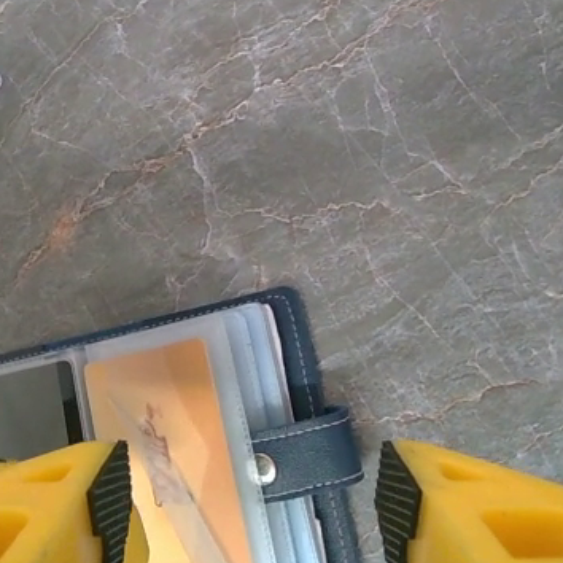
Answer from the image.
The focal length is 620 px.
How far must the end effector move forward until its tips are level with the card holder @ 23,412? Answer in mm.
111 mm forward.
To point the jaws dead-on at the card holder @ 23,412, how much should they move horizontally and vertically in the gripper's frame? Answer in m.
Shift 0.086 m left and 0.089 m down.
